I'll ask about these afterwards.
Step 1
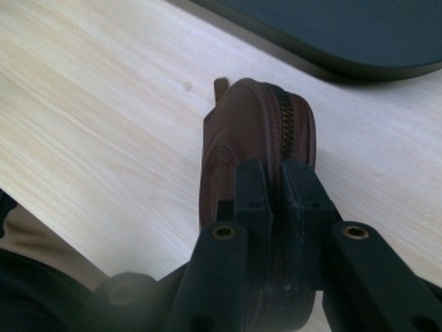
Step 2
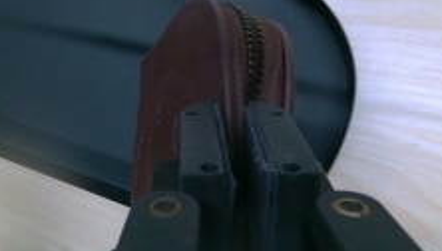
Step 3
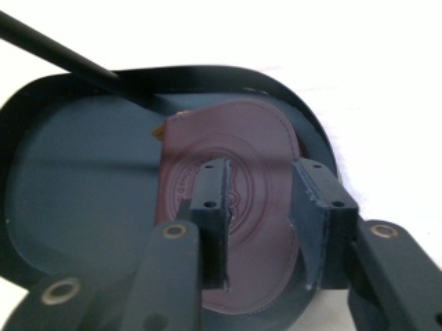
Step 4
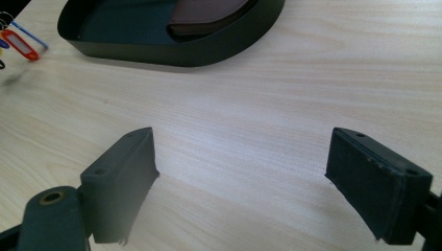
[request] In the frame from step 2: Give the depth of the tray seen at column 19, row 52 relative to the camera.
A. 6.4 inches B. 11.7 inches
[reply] B
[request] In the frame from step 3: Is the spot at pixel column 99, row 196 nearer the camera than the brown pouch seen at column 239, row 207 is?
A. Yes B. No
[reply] B
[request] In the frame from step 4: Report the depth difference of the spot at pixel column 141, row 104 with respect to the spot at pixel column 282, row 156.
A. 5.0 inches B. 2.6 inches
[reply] B
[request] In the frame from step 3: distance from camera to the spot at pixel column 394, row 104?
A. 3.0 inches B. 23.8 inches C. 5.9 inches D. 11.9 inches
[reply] C
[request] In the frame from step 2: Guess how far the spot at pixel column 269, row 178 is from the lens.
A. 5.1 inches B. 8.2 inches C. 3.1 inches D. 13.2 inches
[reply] C
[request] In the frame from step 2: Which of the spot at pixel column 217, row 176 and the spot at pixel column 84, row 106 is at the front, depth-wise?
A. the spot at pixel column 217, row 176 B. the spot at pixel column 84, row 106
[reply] A
